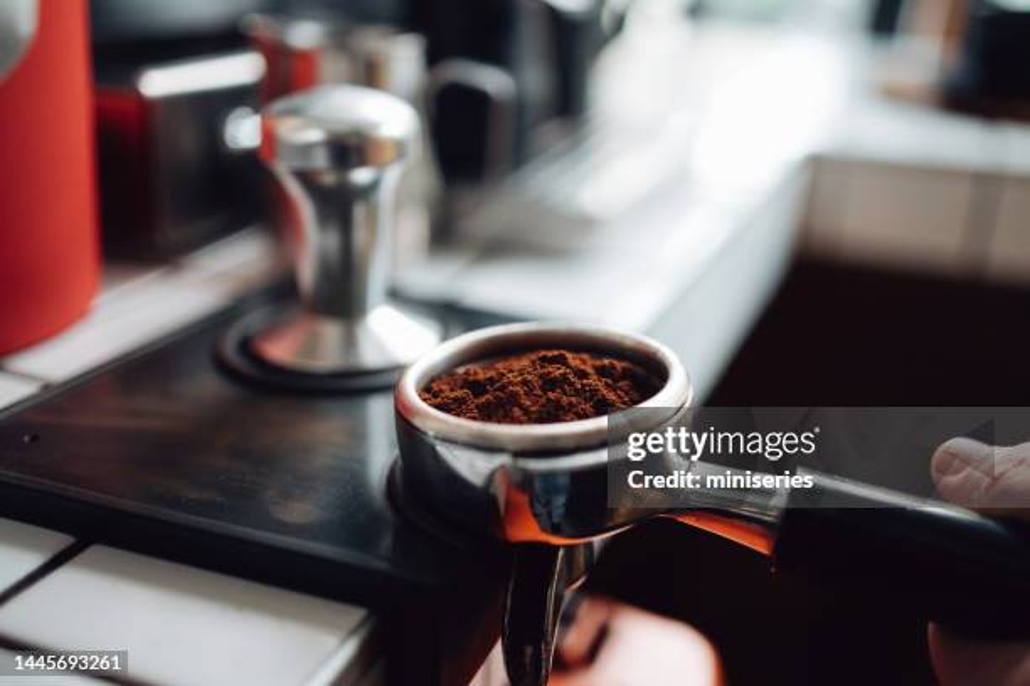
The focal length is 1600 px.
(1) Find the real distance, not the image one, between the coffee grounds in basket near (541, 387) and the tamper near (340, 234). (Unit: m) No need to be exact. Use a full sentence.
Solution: A string stretched from the coffee grounds in basket near (541, 387) to the tamper near (340, 234) would measure 0.11 meters.
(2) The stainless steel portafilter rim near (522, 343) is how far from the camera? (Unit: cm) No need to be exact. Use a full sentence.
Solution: The depth of the stainless steel portafilter rim near (522, 343) is 42 centimeters.
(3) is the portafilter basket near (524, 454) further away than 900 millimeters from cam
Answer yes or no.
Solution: No.
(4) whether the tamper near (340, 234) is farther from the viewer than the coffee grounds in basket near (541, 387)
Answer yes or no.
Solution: Yes.
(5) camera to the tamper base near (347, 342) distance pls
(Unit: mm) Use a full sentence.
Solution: In this image, the depth of the tamper base near (347, 342) is roughly 479 millimeters.
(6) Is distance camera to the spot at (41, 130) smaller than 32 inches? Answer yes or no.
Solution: Yes.
